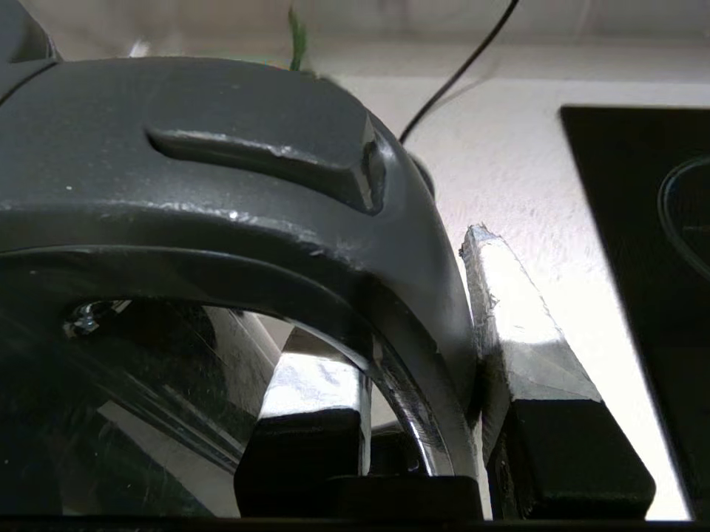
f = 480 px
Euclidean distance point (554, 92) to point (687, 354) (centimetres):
34
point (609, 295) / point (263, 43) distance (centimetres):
42
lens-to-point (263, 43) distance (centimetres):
51
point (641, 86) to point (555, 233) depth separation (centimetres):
9
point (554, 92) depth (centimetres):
56
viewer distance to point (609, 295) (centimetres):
41
